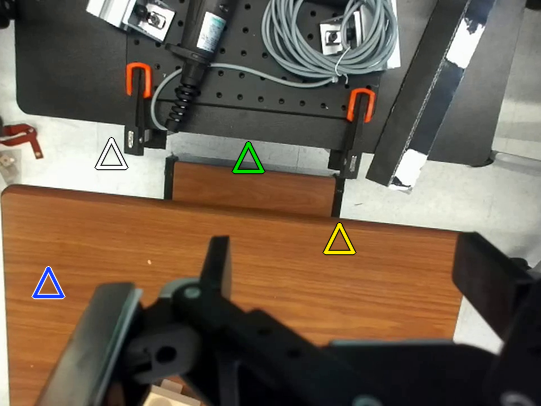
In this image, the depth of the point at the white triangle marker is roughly 127 cm.
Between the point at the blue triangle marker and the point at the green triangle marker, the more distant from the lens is the point at the green triangle marker.
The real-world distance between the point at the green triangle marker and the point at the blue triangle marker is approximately 77 cm.
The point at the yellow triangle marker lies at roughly 52 cm from the camera.
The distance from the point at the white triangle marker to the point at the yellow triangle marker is 97 cm.
